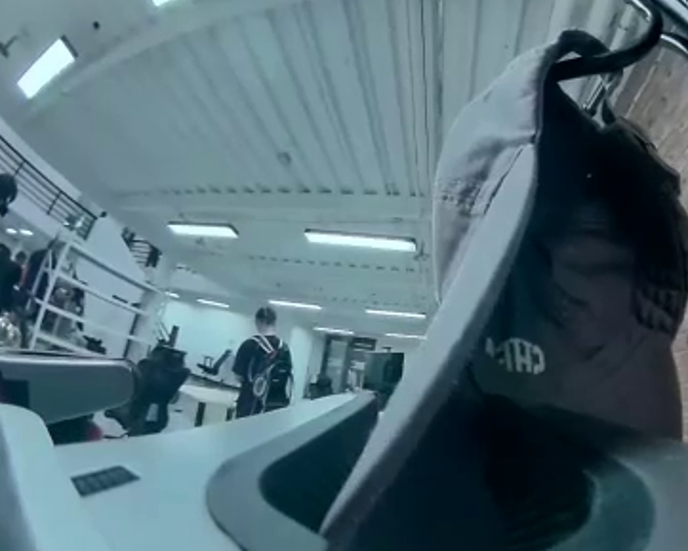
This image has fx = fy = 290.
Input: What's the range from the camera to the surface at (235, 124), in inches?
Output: It's roughly 96 inches from the lens.
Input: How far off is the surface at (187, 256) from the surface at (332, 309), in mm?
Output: My estimate is 2561 millimeters.
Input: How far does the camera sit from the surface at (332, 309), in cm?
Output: Maybe 485 centimeters.
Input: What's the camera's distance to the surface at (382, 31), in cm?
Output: Close to 137 centimeters.
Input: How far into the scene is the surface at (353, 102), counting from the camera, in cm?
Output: That's 193 centimeters.
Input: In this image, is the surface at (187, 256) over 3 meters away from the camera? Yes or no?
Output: yes
